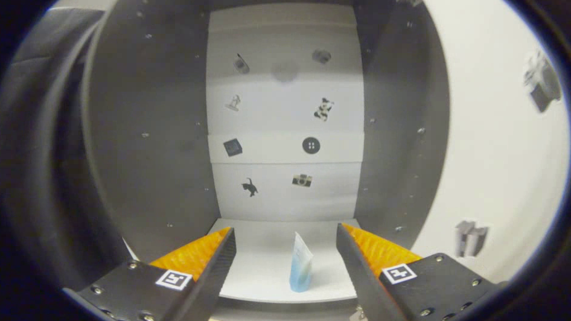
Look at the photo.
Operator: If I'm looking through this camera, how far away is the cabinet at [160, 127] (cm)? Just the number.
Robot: 26.0
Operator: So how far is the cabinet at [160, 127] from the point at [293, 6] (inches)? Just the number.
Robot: 17.1
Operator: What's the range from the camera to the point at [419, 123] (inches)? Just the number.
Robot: 8.0
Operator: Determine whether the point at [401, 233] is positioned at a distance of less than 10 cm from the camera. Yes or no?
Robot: no
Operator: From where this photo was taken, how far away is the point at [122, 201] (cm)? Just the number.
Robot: 17.5
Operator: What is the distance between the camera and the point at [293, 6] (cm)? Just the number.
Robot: 34.0
